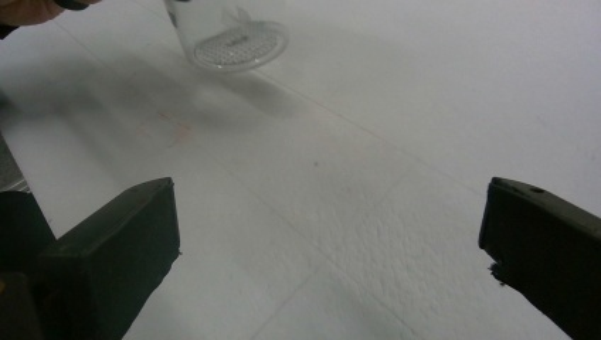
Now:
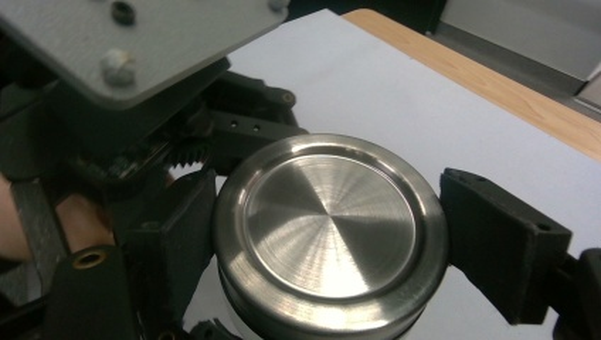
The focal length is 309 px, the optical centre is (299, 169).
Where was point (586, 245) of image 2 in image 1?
[461, 16]
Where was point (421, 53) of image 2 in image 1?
out of view
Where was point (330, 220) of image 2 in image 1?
out of view
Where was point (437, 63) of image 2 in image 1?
out of view
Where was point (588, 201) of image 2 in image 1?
out of view
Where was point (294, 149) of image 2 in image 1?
out of view
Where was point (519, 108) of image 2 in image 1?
out of view
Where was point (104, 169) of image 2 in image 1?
out of view
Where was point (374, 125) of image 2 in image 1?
out of view
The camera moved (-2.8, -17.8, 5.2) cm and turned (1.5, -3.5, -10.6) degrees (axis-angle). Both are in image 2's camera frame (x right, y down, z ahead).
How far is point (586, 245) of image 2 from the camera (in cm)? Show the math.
In image 1: (461, 16)
Lens distortion: small
Corrected for the turn = (461, 16) rotated by (-1.5, 3.5, 10.6) degrees = (509, 55)
Parallax in y = 55 − 245 = -190 px
Pixels from centre = 55 − 169 = -114 px
Depth = (focal length × move down − pixels from centre × move ahead) ÷ parallax = (309 × (-17.8) − (-114) × 5.2) ÷ (-190) = (-5500.2 − (-592.8)) ÷ (-190) = -4907.4 ÷ (-190) = 25.8 cm
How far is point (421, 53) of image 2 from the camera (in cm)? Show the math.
In image 1: out of view, so can't triangulate
Depth by eye ≈ 48.0 cm
